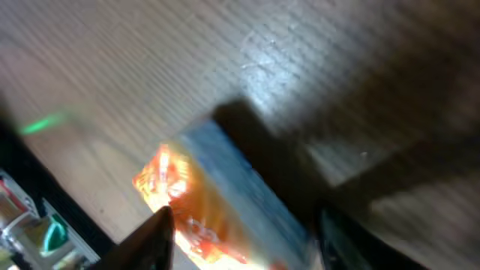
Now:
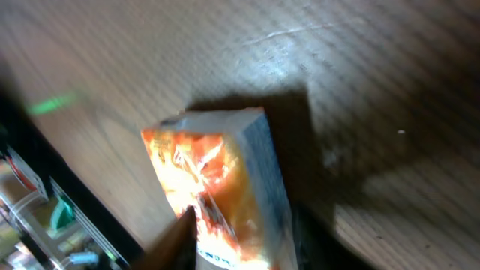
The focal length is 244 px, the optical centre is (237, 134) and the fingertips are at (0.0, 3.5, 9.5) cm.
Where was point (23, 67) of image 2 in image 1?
[13, 89]
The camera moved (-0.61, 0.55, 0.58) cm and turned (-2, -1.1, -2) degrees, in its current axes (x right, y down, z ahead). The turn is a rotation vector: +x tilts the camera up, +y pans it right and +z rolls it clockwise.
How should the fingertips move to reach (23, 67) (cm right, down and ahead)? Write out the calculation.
Match in image 1: (13, 89)
Lens distortion: small
Corrected for the turn = (13, 89) rotated by (2, 1.1, 2) degrees = (22, 73)
Disparity in y = 73 - 67 = 6 px, too small to triangulate
Estimated depth ≈ 22.1 cm
Right of the camera ≈ -19.6 cm
Down from the camera ≈ -6.1 cm
From the fingertips = (right, down, depth) - fingertips = (-19.6, -6.1, 22.1) - (0.0, 3.5, 9.5) = (-19.6, -9.6, 12.6) cm
Between the fingers? no
